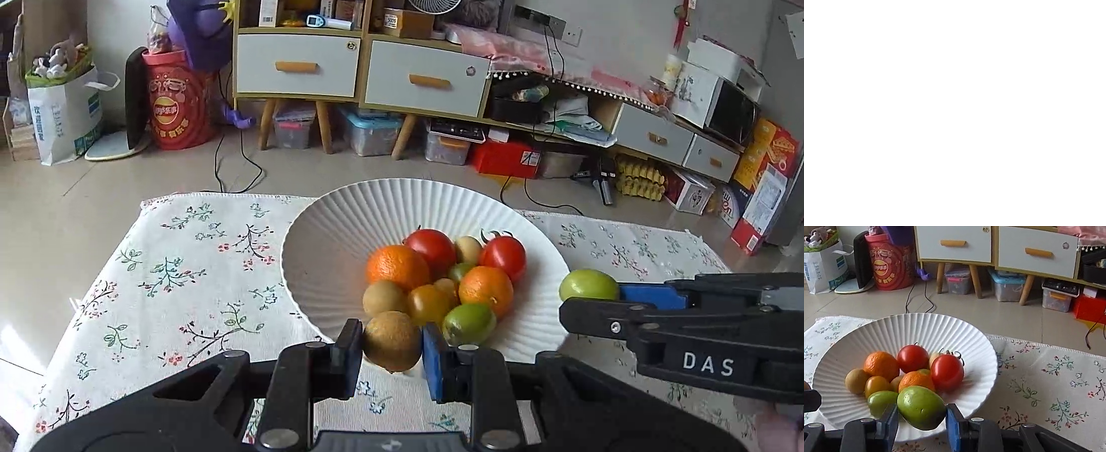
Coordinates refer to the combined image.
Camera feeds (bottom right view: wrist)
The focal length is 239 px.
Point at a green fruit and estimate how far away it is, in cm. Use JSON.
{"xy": [921, 408], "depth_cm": 13.0}
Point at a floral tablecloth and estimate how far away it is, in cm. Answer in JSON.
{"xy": [1083, 387], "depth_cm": 24.7}
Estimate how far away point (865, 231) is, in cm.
140.6
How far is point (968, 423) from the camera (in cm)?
10.1
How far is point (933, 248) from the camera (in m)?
1.053
